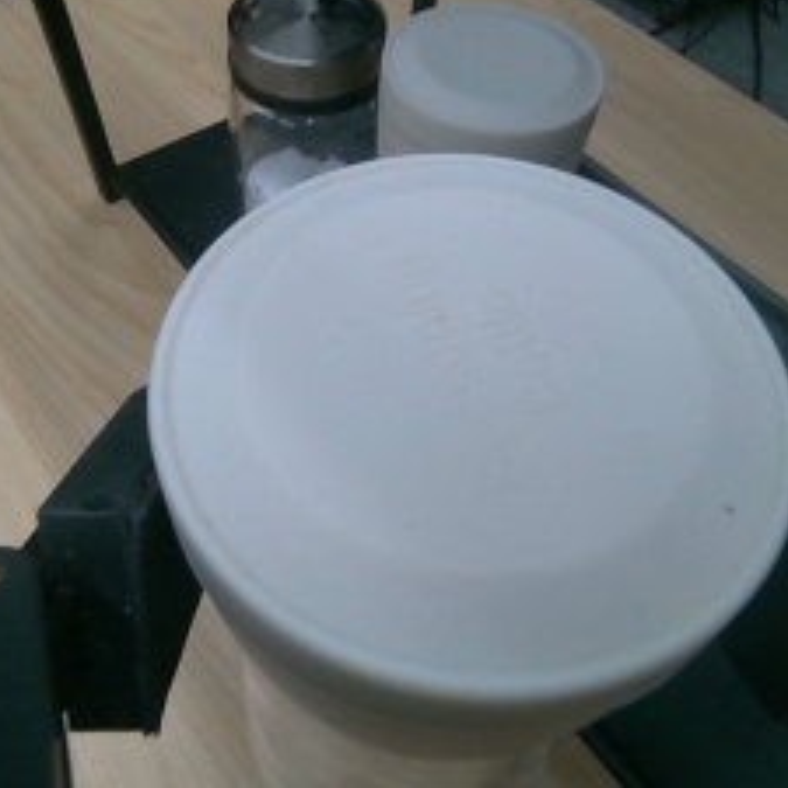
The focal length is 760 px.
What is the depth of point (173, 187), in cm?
35.5
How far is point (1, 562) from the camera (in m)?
0.068
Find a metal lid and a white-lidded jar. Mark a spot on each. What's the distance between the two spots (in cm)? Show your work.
Metal lid: at (306, 68), depth ≈ 24.2 cm
White-lidded jar: at (488, 85), depth ≈ 18.3 cm
Gap in the image plane ≈ 5.5 cm
Depth gap = 24.2 - 18.3 = 5.9 cm
Straight-line distance = sqrt(gap in the image plane^2 + depth gap^2) = sqrt(5.5^2 + 5.9^2) = 8.1 cm
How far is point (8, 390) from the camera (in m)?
0.304
